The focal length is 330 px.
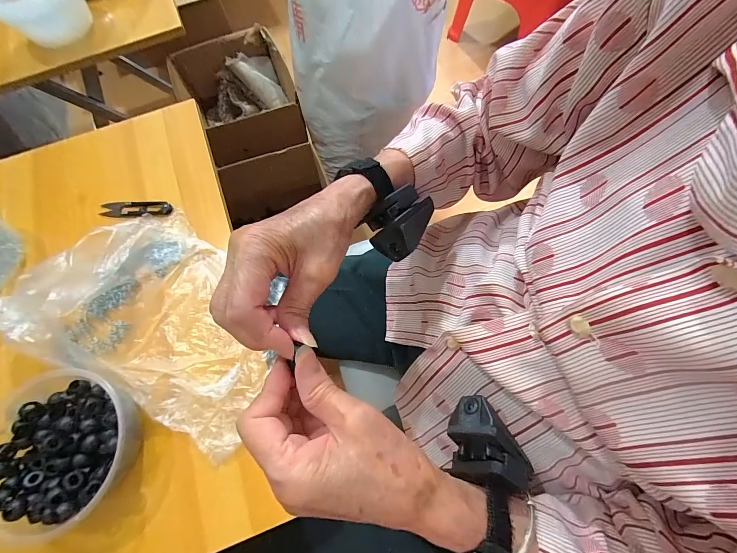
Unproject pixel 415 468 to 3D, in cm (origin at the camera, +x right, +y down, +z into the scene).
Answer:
(2.5, 10.1, 17.3)

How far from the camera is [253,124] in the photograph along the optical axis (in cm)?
85.3

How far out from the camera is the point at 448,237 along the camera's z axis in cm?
38.3

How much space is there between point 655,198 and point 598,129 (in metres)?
0.063

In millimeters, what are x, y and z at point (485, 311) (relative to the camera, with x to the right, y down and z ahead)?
(99, 29, 278)

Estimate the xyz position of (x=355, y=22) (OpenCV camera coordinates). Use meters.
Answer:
(-0.025, -0.482, 0.620)

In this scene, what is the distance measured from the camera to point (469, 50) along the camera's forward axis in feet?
4.013

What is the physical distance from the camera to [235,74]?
0.959 metres

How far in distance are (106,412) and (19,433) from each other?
0.260ft

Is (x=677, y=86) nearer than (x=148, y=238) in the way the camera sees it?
Yes

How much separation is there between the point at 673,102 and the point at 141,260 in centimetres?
51.4

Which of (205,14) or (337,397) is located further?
(205,14)

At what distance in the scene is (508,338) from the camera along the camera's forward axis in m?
0.247

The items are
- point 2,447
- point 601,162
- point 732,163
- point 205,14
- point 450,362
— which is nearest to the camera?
point 732,163

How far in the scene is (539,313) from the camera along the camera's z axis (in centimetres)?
22.5

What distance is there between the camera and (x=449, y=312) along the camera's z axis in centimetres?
30.0

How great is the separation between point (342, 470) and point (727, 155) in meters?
0.211

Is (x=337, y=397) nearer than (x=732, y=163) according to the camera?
No

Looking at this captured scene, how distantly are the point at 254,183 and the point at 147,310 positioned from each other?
0.544 metres

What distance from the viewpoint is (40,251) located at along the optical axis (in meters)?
0.440

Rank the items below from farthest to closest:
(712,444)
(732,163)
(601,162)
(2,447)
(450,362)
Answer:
(2,447)
(450,362)
(601,162)
(712,444)
(732,163)

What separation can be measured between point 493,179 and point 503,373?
19.0cm

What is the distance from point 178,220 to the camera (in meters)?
0.438
